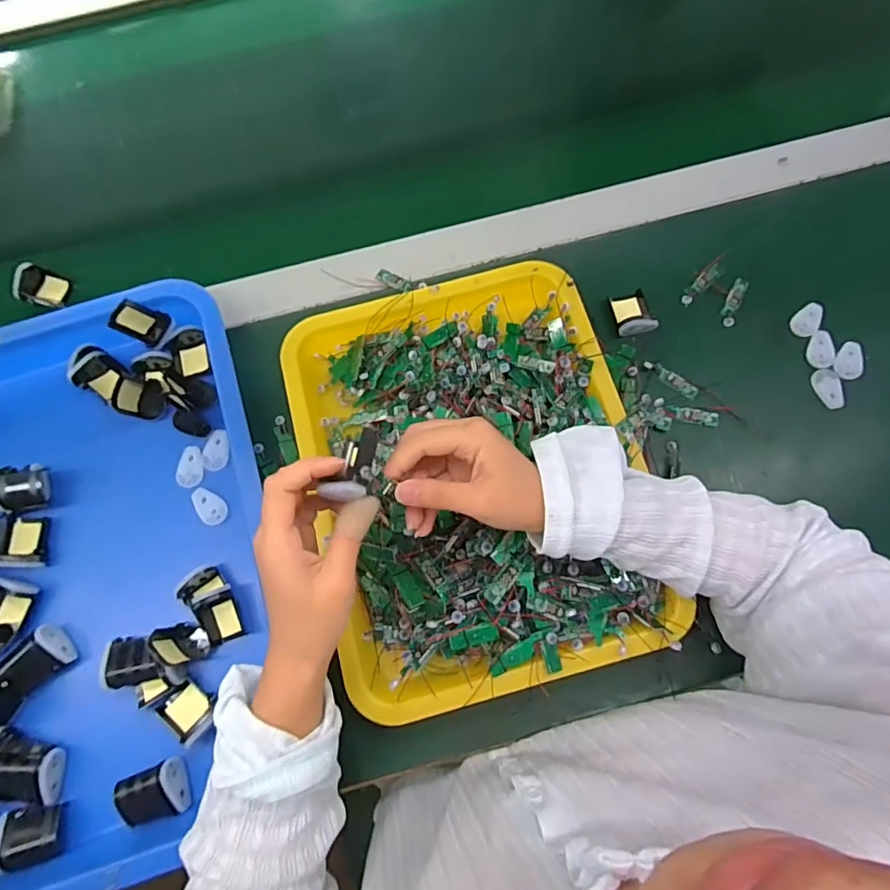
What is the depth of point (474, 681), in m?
0.392
